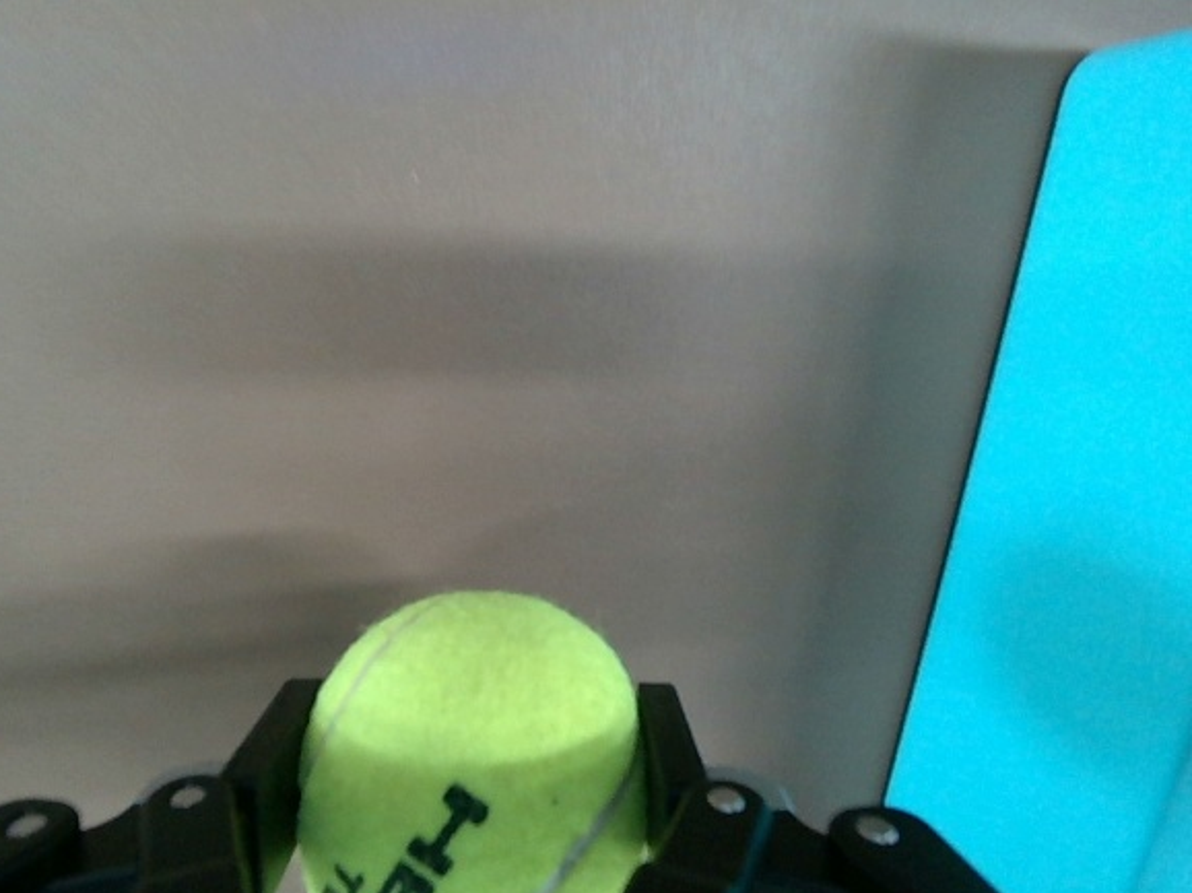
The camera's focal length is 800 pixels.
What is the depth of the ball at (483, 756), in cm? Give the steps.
True size ≈ 5.7 cm
Edges: (304, 756), (636, 756)
Size in the image = 636 - 304 = 332 px
Depth = focal length · true size / size in the image = 800 · 5.7 / 332 = 13.7 cm
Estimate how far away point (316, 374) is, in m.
0.17
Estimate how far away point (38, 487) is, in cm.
16.2
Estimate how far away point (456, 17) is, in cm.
16.3
